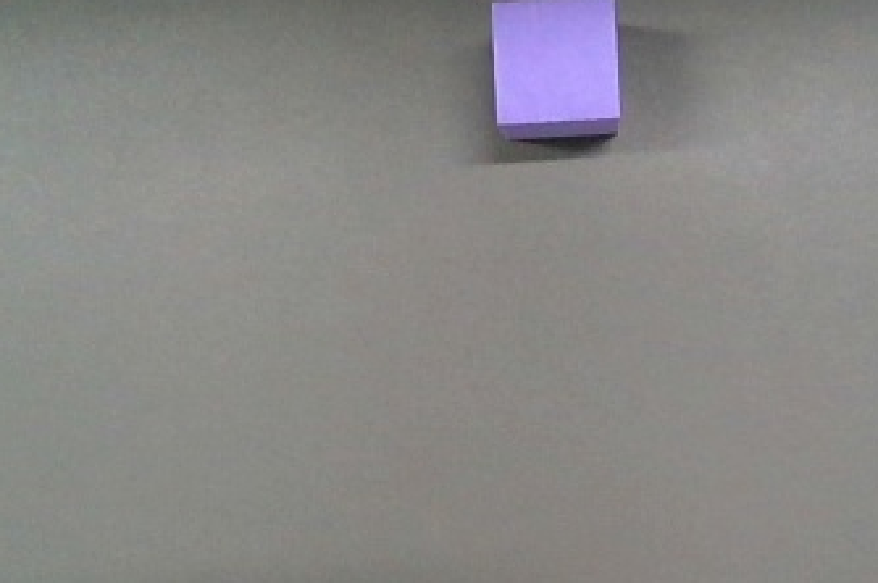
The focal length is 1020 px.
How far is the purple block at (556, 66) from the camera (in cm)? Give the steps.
Physical size ≈ 6.0 cm
Endpoints: (496, 70), (617, 64)
Apparent size = sqrt((617 - 496)^2 + (70 - 64)^2) = 121 px
Distance = focal length * physical size / apparent size = 1020 * 6.0 / 121 = 50.6 cm
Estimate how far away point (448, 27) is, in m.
0.56
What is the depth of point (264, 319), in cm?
58.0
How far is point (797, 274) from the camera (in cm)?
56.6
